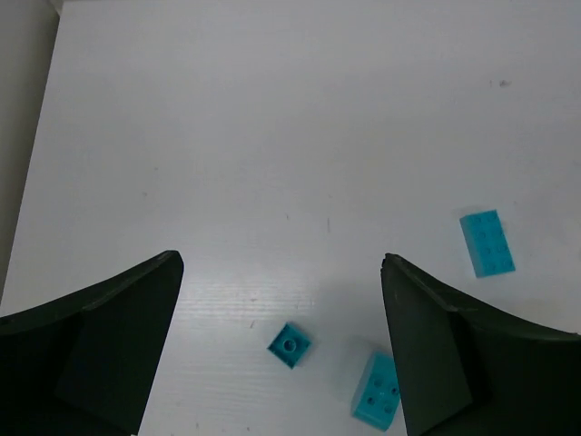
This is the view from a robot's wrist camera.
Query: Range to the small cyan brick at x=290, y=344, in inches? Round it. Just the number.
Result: 14
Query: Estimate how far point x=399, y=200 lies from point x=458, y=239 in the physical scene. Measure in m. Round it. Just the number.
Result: 0.07
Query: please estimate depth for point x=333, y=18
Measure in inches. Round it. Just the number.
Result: 18
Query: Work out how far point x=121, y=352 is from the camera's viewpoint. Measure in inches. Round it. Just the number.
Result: 4
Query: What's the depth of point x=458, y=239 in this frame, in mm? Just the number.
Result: 373
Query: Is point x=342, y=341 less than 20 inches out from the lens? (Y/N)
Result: Y.
